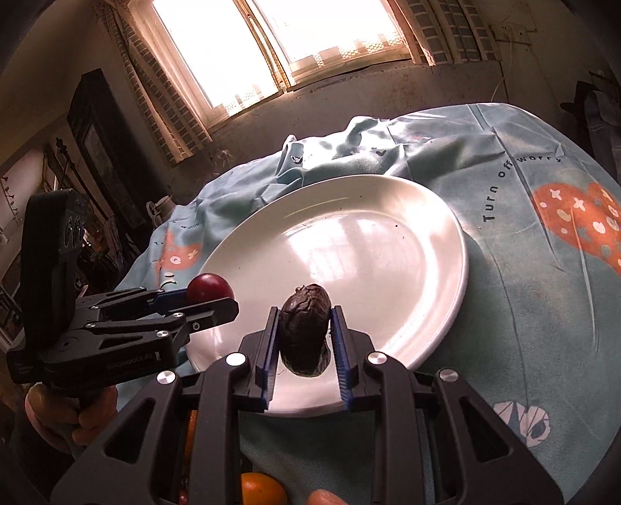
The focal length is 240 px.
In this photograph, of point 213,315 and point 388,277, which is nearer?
point 213,315

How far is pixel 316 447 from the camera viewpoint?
107 millimetres

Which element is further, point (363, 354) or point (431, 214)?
point (431, 214)

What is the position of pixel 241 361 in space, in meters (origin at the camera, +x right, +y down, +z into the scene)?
(-0.023, 0.037, 0.074)

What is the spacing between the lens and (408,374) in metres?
0.066

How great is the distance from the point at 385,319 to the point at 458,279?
58mm

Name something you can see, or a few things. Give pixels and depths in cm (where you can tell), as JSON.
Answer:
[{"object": "bright window", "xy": [272, 43]}, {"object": "wrinkled dark-brown fruit", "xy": [305, 330], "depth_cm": 10.2}]

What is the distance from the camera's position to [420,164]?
248mm

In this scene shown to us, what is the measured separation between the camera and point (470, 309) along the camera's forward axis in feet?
0.415

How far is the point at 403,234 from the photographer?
8.05 inches

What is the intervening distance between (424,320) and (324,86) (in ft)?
3.195

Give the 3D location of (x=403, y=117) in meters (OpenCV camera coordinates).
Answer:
(0.205, -0.290, 0.421)

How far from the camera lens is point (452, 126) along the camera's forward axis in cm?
31.7

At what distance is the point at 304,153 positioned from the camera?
47.1cm

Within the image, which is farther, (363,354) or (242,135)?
(242,135)

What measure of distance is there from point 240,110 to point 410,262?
1079mm

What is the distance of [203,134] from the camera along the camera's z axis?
0.987 meters

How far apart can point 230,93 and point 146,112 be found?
17.00 inches
